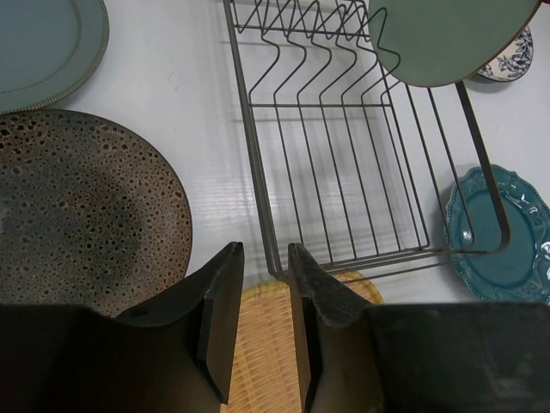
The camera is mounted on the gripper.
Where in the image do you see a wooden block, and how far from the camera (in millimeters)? This image doesn't seem to have a wooden block in it.
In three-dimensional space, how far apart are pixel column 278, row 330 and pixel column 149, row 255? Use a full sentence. The distance from pixel column 278, row 330 to pixel column 149, row 255 is 150 millimetres.
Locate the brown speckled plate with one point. column 77, row 214
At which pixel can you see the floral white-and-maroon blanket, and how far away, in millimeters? There isn't a floral white-and-maroon blanket in this view.
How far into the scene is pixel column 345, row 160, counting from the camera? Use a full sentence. In camera coordinates, pixel column 345, row 160 has a depth of 429 millimetres.
